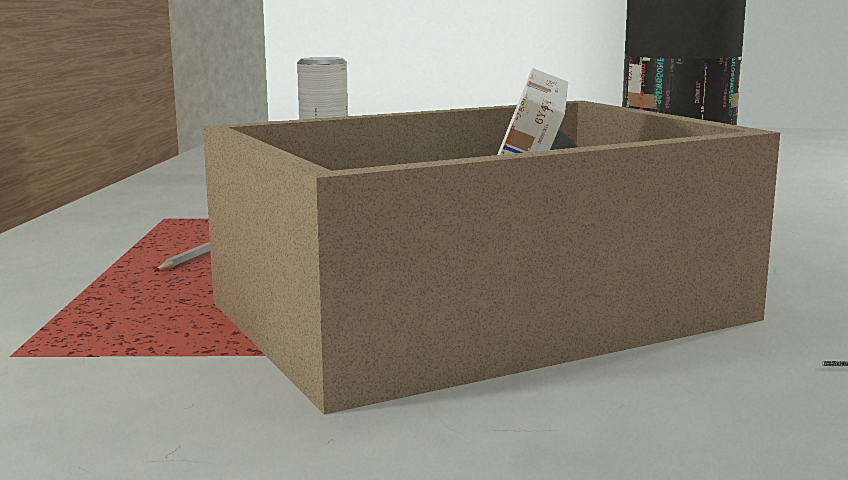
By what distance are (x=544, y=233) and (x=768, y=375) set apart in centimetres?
14.6

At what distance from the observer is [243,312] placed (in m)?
0.591

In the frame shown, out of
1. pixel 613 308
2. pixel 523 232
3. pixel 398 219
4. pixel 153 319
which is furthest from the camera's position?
pixel 153 319

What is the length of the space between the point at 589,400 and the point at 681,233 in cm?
12.8

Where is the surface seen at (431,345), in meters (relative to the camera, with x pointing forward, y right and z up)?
(0.503, 0.004, -0.055)

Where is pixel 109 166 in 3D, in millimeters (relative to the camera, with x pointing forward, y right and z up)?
(1356, -441, 103)

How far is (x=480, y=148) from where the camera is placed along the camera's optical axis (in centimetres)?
70.9

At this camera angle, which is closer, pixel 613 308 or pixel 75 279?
pixel 613 308

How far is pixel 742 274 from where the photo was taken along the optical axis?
1.962 feet

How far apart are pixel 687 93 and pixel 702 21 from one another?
5.2cm

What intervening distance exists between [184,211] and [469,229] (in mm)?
497

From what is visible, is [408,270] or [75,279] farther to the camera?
[75,279]

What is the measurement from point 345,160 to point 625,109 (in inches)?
8.14

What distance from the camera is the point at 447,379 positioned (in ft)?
1.681

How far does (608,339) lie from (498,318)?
3.11 inches

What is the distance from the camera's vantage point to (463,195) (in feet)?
1.613

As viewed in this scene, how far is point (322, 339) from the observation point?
473mm

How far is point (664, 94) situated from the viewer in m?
0.720

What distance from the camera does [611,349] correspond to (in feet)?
1.843

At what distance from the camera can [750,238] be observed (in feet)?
1.950

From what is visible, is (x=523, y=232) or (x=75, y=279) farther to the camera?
(x=75, y=279)

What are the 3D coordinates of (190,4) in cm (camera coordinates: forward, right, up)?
(528.7, -127.6, 128.6)

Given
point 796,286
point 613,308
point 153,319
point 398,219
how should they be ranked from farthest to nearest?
point 796,286 > point 153,319 > point 613,308 > point 398,219
